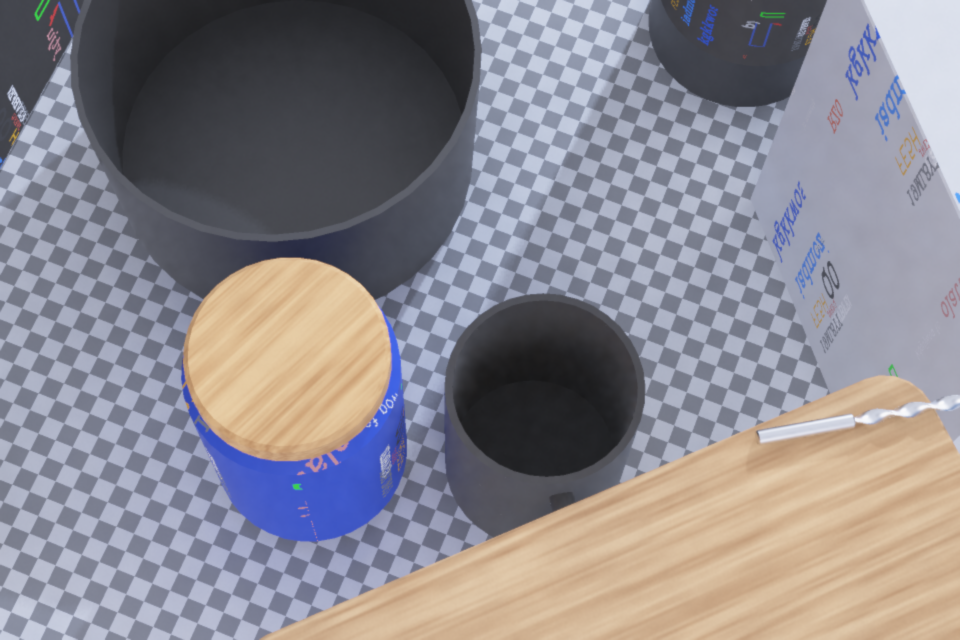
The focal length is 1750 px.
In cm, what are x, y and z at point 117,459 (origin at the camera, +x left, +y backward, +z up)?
(15.7, -75.9, -6.1)

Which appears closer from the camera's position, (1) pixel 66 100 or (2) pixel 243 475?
(2) pixel 243 475

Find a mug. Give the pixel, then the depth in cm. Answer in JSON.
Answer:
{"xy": [538, 409], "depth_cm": 76.6}

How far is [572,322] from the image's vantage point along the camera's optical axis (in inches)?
27.40

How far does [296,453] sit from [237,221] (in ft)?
0.640

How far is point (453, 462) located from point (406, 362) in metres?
0.083

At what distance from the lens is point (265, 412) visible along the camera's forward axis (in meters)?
0.631

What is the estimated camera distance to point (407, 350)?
779mm

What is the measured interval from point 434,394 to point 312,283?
5.44 inches

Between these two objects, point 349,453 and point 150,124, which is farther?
point 150,124

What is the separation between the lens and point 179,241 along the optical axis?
71.9 cm

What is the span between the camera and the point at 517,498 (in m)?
0.678

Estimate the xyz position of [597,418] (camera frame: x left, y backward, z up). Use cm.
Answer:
(-5.1, -76.5, -4.3)

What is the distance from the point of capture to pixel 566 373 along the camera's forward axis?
29.63 inches

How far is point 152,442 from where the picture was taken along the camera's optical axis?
0.762 metres

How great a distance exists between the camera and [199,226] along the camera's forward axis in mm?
695

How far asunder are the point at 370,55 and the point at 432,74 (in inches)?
1.22

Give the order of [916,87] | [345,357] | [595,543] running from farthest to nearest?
1. [345,357]
2. [916,87]
3. [595,543]
